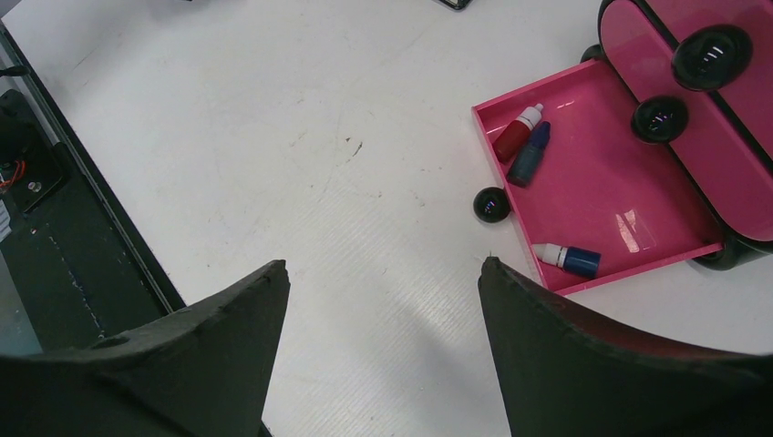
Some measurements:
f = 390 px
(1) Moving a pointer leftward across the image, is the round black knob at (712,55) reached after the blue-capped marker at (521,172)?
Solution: No.
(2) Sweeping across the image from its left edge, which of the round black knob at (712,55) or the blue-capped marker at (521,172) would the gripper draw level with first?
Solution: The blue-capped marker.
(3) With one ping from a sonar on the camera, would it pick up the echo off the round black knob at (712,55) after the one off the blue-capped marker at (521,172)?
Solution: No.
